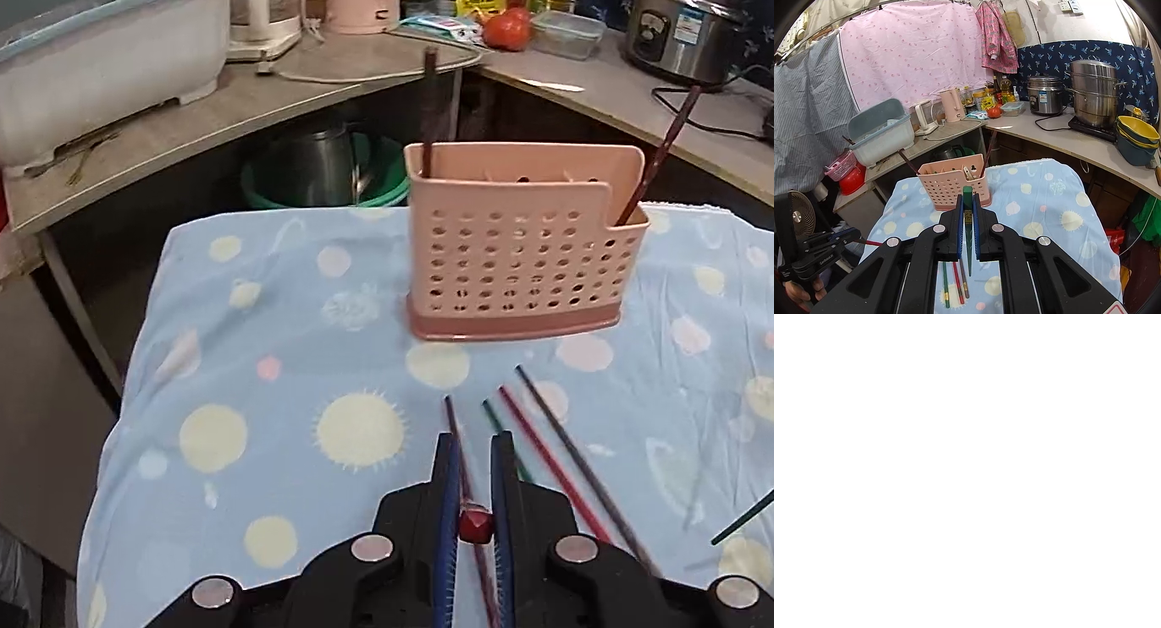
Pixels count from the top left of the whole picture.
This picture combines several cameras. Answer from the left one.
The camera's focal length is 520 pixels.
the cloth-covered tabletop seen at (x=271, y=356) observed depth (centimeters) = 41.0
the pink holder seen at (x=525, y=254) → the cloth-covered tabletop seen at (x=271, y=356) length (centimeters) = 21.1
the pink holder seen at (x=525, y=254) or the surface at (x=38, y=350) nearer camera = pink holder seen at (x=525, y=254)
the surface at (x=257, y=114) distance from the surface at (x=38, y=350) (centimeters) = 44.1
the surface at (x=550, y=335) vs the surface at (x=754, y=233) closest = surface at (x=550, y=335)
